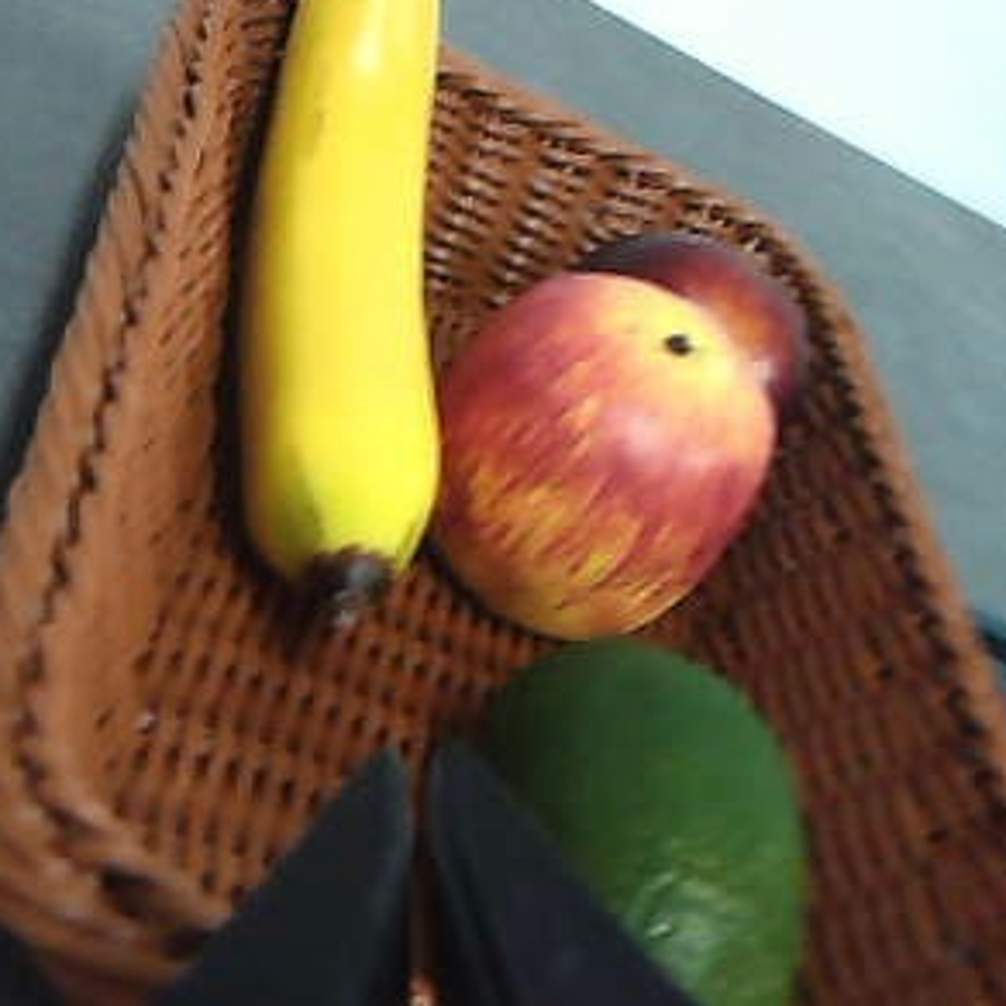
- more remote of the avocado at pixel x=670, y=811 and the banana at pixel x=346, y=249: banana
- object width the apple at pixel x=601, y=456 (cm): 7.6
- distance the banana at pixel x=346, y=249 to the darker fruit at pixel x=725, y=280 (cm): 9.6
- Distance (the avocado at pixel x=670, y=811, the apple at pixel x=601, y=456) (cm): 8.4
